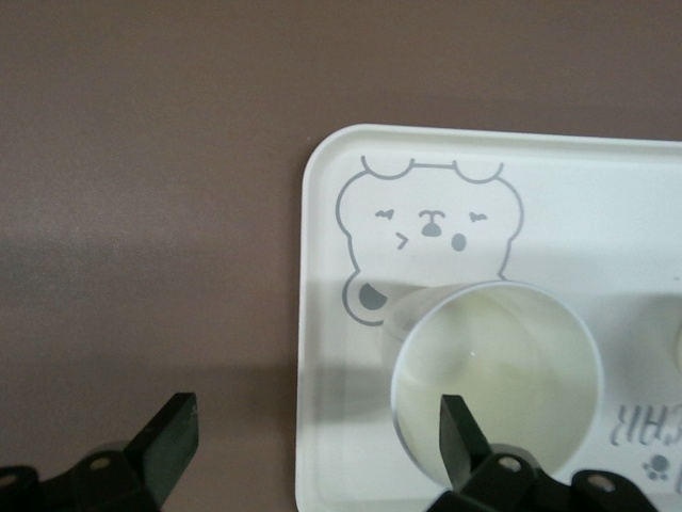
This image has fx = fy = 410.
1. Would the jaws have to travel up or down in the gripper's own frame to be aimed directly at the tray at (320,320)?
up
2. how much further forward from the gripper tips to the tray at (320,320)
5.7 centimeters
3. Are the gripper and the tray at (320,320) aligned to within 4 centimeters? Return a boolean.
true
